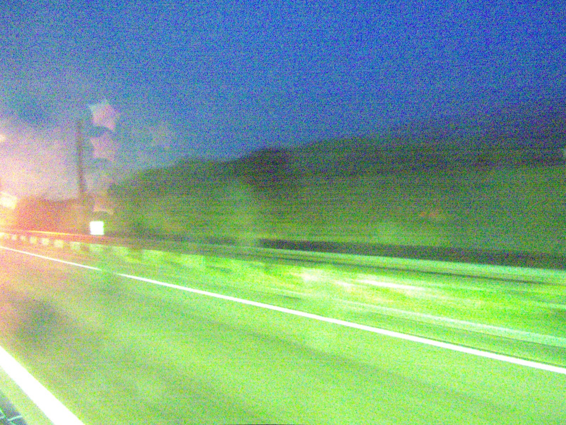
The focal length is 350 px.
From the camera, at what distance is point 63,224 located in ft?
58.1

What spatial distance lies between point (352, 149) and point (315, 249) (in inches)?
86.7

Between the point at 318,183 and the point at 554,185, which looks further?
the point at 318,183

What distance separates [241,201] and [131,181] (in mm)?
5954

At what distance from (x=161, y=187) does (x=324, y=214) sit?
616 cm

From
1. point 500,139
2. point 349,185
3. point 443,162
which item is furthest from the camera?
point 349,185

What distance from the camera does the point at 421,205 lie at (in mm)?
6427

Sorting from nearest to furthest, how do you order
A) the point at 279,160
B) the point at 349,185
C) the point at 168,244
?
the point at 349,185 → the point at 279,160 → the point at 168,244

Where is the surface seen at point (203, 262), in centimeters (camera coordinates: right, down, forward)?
(-229, 140, 1003)

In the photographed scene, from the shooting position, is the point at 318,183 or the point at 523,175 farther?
the point at 318,183

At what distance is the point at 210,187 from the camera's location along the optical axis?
9.80 meters

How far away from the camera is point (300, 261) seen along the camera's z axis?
24.9 feet

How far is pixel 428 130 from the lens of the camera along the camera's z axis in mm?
6241

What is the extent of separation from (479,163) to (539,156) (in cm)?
78

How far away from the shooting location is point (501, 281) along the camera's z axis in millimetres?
4861

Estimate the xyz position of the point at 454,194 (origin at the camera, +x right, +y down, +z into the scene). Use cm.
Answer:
(288, -29, 610)

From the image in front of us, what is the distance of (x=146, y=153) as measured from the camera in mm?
11719

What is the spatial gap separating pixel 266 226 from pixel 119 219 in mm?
7777

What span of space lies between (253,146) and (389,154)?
11.1 feet

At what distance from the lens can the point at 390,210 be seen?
6.79 metres

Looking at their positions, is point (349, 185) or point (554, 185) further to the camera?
point (349, 185)

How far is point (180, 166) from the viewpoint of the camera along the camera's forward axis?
10615 millimetres

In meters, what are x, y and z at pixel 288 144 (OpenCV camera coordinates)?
(0.12, -1.52, 8.16)
